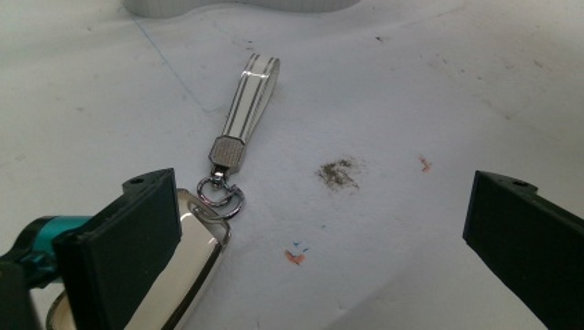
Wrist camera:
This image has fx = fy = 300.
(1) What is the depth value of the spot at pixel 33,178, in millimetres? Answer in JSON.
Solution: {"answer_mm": 148}
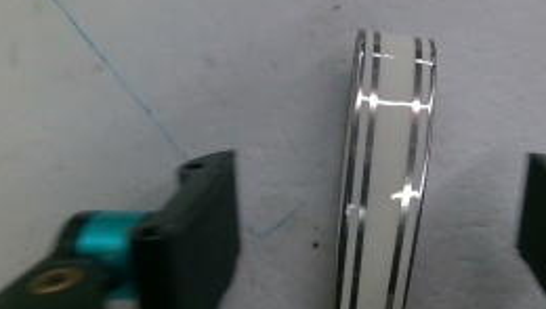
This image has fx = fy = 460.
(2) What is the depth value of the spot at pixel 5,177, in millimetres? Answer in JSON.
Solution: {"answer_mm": 116}
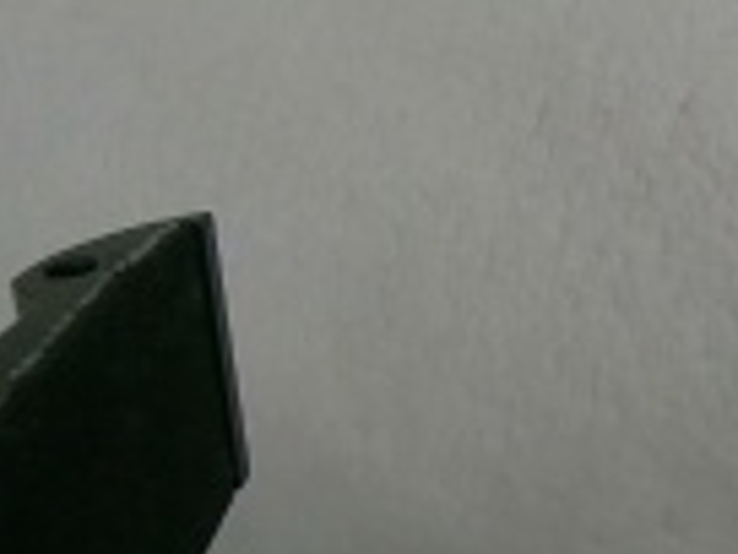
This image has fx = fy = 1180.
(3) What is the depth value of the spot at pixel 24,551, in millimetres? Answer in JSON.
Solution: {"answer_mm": 73}
